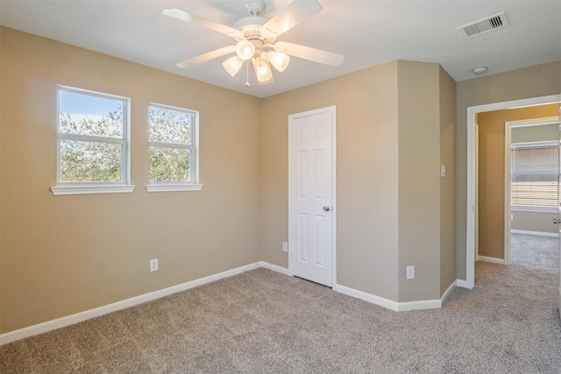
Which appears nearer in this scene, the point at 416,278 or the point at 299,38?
the point at 299,38

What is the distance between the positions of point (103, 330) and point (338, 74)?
3378 mm

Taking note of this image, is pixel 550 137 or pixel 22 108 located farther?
pixel 550 137

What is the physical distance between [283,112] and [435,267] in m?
2.58

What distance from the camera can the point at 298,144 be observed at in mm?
3693

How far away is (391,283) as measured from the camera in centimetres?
285

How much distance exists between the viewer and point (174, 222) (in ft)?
10.6

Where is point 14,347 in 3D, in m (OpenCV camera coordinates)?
(-2.03, 1.22, 2.17)

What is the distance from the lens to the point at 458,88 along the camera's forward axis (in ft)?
11.1

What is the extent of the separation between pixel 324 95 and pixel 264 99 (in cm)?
107

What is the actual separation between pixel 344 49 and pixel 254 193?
2259mm

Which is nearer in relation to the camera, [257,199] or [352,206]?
[352,206]

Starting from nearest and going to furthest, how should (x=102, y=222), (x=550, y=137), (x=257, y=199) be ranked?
1. (x=102, y=222)
2. (x=257, y=199)
3. (x=550, y=137)

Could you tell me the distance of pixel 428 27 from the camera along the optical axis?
2.17m

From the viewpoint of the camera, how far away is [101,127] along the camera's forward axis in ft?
8.98

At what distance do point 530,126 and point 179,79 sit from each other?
23.5 ft

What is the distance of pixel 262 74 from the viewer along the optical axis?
1993 millimetres

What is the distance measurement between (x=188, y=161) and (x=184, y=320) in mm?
1764

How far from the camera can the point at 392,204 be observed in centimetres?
285

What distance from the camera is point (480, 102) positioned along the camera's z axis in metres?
3.24

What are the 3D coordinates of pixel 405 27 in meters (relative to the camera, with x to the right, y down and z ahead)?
(0.96, -1.22, 2.17)

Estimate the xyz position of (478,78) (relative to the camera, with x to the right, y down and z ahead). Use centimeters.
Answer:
(226, -124, 324)

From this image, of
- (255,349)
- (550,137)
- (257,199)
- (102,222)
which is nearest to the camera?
(255,349)
